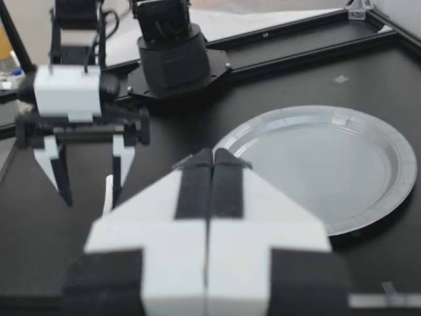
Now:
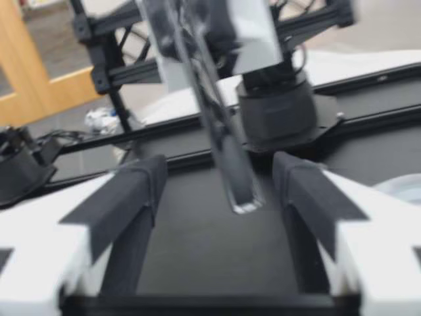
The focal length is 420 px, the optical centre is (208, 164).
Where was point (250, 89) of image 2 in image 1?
[148, 42]
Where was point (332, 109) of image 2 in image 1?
[222, 61]
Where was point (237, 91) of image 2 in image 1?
[138, 43]
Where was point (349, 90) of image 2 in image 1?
[238, 45]
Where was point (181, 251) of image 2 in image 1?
[94, 182]
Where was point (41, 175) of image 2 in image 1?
out of view
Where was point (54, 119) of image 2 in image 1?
out of view
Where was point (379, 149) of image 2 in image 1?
[258, 92]
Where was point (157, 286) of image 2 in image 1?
[75, 210]
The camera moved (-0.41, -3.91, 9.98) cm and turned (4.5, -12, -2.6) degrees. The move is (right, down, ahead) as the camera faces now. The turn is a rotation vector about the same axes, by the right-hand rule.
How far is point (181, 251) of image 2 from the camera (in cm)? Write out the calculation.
Same point in image 1: (94, 182)
Lens distortion: small
Corrected for the turn = (94, 182) rotated by (-4.5, 12, 2.6) degrees = (183, 211)
Disparity in y = 211 - 251 = -40 px
Pixels from centre = 211 - 164 = 47 px
Depth = (focal length · move down - pixels from centre · move ahead) / disparity = (420 · (-3.91) - 47 · 9.98) / (-40) = (-1642.2 - 469.06) / (-40) = -2111.26 / (-40) = 52.8 cm
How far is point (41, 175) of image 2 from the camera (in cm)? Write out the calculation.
Same point in image 1: out of view, so can't triangulate
Depth by eye ≈ 82.4 cm
